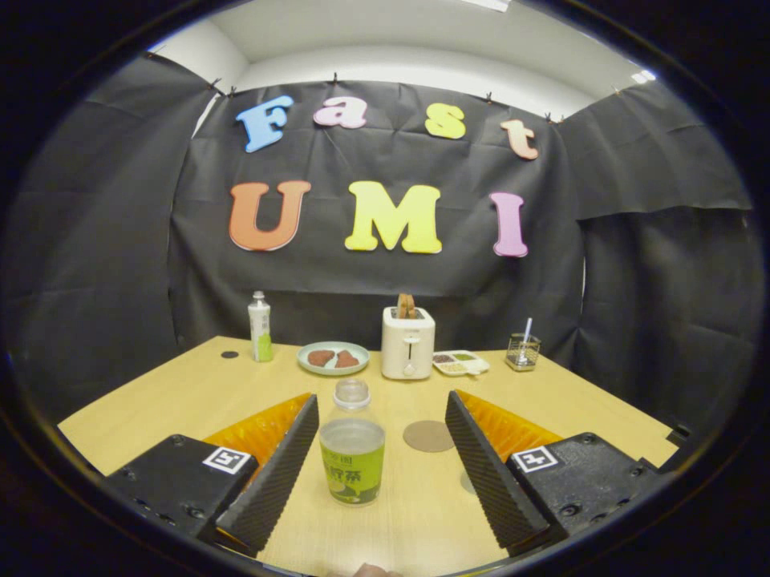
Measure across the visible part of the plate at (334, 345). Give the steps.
Real span: about 20.1 cm
Edge pixels: (297, 358), (369, 358)
Span in pixels = 369 - 297 = 72 px
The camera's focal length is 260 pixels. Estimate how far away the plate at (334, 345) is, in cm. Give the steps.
Distance from the camera = focal length * real span / span in pixels = 260 * 20.1 / 72 = 72.6 cm
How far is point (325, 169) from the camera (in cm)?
87.5
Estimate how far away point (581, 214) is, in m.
0.914
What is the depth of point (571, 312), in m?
0.968
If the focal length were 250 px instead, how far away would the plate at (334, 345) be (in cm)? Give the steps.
Distance from the camera = focal length * real span / span in pixels = 250 * 20.1 / 72 = 69.8 cm
